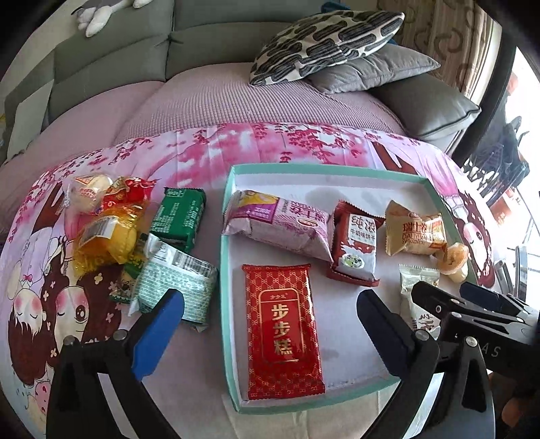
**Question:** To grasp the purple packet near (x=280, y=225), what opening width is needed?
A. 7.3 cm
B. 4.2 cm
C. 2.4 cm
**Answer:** B

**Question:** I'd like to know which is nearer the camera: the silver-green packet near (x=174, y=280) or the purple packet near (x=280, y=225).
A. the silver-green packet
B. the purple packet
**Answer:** A

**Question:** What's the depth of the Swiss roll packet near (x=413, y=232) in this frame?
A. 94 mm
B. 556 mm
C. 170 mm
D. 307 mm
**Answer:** C

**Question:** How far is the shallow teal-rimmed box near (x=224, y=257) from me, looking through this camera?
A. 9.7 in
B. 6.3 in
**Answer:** B

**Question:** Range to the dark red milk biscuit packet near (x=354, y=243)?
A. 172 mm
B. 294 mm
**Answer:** A

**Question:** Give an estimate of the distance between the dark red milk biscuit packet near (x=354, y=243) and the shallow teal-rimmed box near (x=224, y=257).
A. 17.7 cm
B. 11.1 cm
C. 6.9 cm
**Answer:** B

